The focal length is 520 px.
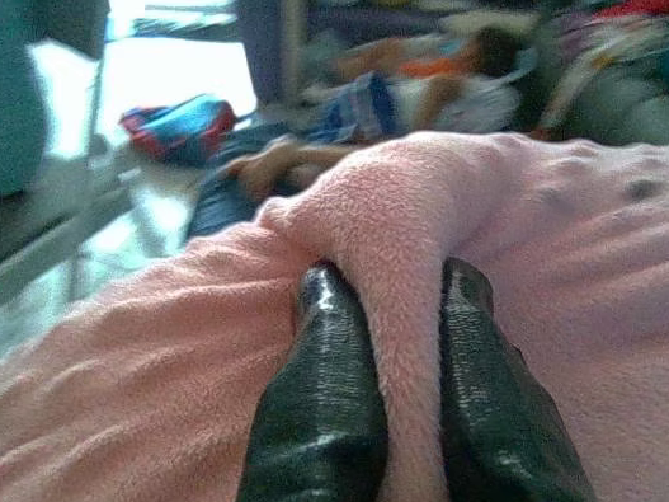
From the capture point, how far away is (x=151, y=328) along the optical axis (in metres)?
0.11

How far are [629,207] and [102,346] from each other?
0.13 meters

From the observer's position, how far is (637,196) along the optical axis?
128mm

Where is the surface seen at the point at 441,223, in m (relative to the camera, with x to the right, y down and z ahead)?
(0.018, -0.005, 0.086)

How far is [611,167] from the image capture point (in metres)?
0.14

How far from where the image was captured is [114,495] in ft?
0.27

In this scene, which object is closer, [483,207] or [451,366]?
[451,366]

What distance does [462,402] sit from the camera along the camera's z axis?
59 millimetres

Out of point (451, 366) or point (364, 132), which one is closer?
point (451, 366)

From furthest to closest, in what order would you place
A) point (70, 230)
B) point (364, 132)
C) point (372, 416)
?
point (364, 132)
point (70, 230)
point (372, 416)

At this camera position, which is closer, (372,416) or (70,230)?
(372,416)

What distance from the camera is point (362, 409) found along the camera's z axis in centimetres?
5.9

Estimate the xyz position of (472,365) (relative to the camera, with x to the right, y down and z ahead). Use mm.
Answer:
(17, 14, 62)

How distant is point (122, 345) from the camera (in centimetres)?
10.9

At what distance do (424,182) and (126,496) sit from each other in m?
0.07

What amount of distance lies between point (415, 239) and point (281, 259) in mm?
44

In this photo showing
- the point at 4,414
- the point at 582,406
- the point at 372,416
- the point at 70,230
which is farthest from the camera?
the point at 70,230

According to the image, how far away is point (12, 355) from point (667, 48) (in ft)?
4.00

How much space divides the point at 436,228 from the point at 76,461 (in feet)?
0.24

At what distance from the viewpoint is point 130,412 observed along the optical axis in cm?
9.6

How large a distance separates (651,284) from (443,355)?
6.0 centimetres

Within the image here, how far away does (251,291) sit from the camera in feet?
0.36

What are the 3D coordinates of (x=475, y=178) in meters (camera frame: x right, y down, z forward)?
(0.030, -0.016, 0.110)
